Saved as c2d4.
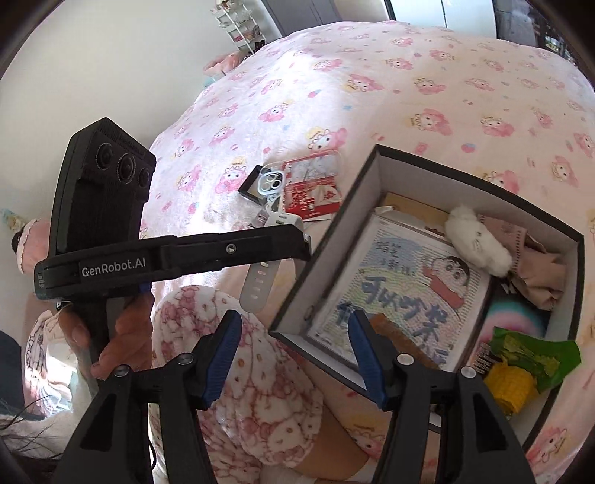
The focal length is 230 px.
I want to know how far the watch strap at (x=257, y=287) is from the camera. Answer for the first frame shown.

14.2 cm, roughly.

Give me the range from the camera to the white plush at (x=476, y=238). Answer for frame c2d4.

Close to 18.2 cm.

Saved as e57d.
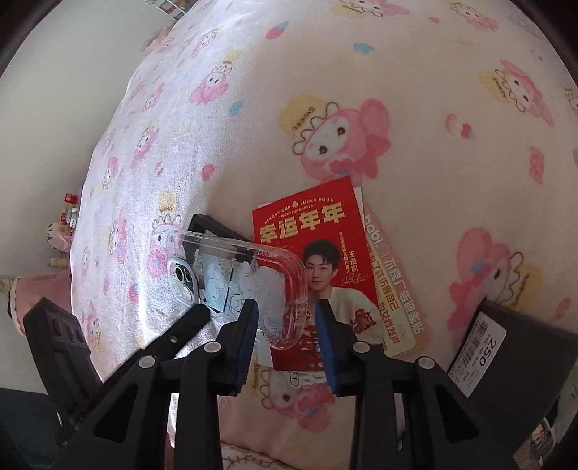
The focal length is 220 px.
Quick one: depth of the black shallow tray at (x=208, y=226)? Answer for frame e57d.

Around 19.1 cm.

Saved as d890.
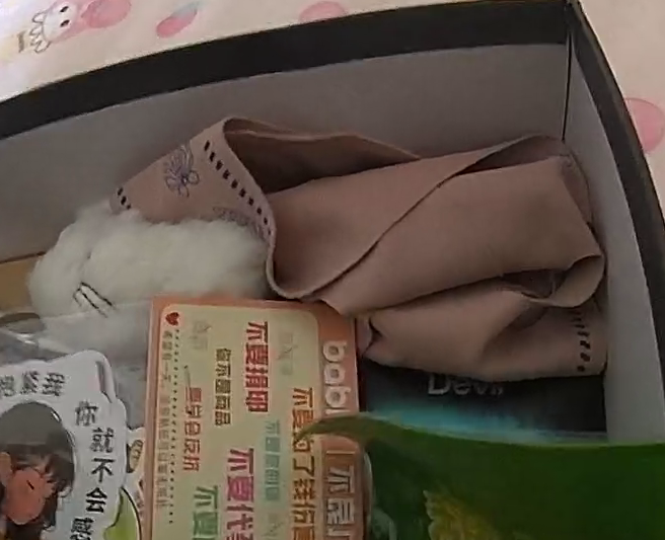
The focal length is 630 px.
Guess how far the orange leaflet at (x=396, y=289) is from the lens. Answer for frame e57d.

Its depth is about 12.9 cm.

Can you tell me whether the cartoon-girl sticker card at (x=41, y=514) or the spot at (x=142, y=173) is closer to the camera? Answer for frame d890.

The cartoon-girl sticker card at (x=41, y=514) is nearer the lens.

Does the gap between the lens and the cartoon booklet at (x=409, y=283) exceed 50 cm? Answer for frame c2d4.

No

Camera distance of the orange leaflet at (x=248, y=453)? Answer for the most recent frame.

13.8 cm from the camera.

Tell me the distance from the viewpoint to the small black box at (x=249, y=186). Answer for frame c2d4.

42.6 cm from the camera.

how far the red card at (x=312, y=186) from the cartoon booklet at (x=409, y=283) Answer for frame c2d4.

I get 22.1 cm.

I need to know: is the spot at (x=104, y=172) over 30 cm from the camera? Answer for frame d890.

No

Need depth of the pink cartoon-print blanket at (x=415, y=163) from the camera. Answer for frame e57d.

That's 12.7 cm.

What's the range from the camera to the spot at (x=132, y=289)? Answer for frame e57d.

Depth: 25.9 cm.

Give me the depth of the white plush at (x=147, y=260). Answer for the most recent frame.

Somewhere near 16.7 cm.

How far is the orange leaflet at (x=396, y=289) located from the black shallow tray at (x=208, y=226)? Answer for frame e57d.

About 16.0 cm apart.

